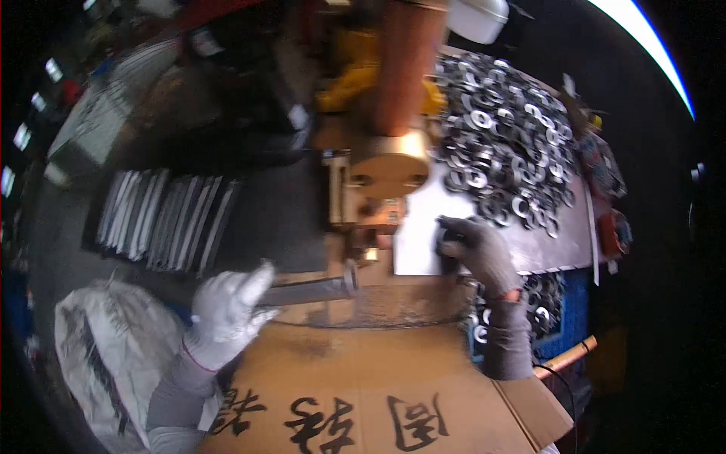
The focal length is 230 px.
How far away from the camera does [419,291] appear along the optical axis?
1.377 feet

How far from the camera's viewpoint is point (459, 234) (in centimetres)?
38.5

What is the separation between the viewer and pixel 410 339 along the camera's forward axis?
0.374 m

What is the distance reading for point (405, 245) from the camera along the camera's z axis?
0.430 metres

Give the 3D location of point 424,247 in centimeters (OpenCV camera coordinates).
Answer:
(13.8, 4.6, 43.2)

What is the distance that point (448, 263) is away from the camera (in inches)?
16.95

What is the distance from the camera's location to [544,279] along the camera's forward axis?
544 mm

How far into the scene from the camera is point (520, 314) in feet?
0.951

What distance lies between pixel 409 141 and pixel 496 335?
36.2 centimetres

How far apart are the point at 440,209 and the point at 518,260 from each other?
25.3 cm

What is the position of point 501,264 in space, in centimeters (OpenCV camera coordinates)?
(24.3, 6.7, 32.0)

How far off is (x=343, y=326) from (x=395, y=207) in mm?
282

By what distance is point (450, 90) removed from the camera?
0.521 metres

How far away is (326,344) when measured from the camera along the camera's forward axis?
35.6 centimetres

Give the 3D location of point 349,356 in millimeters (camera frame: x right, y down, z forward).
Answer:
(-5, 214, 330)

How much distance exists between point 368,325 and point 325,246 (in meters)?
0.174
